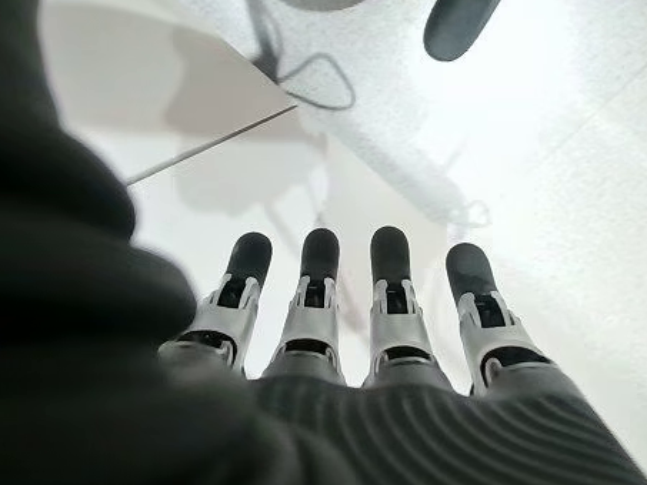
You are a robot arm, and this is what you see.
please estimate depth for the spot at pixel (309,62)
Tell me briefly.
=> I'd estimate 0.567 metres.
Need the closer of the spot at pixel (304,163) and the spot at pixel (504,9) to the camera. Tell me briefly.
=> The spot at pixel (304,163) is closest.
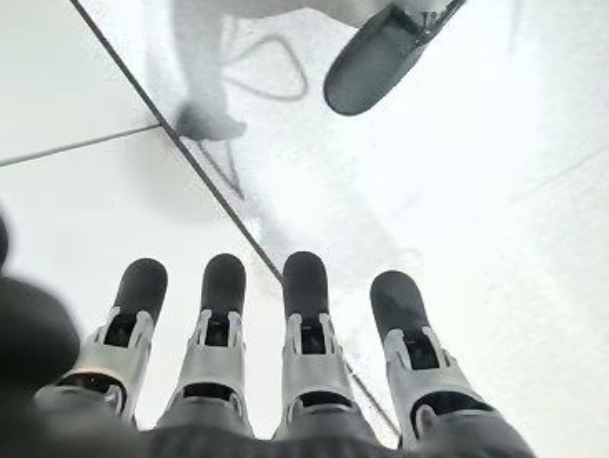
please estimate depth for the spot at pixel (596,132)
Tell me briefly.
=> I'd estimate 0.566 metres.
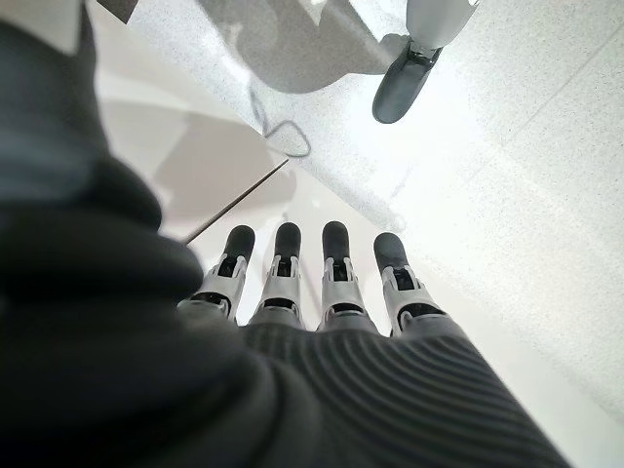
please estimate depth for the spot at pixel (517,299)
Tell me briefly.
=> I'd estimate 0.622 metres.
